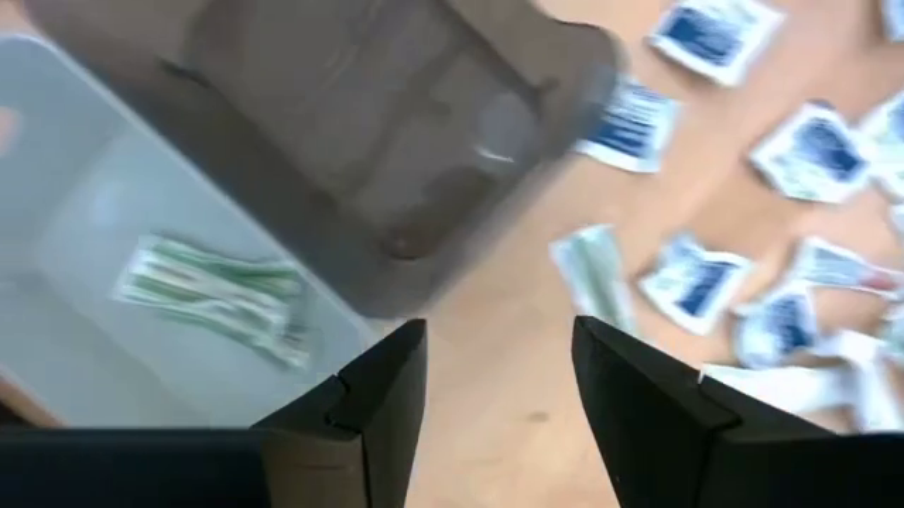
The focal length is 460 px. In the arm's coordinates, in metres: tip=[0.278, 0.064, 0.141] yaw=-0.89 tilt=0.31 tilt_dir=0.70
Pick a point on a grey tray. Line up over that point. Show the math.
Grey tray: at (71, 170)
Going straight down, the gripper lands at: (473, 279)
Gap right in the image ≈ -0.214 m
Gap up in the image ≈ 0.059 m
Image right, in the arm's axes = (cos(yaw), sin(yaw)) = (cos(-0.89), sin(-0.89)) = (0.629, -0.777)
Image up, in the arm's axes = (-sin(yaw), cos(yaw)) = (0.777, 0.629)
Move = gap right × image right + gap up × image up = -0.214 × (0.629, -0.777) + 0.059 × (0.777, 0.629) = (-0.089, 0.203) m
Target = tip + move = (0.278, 0.064) + (-0.089, 0.203) = (0.189, 0.267) m
Length of the move = √((-0.089)² + 0.203²) = 0.222 m
Already lined up (within 0.02 m)? 0.222 ≥ 0.02, so no
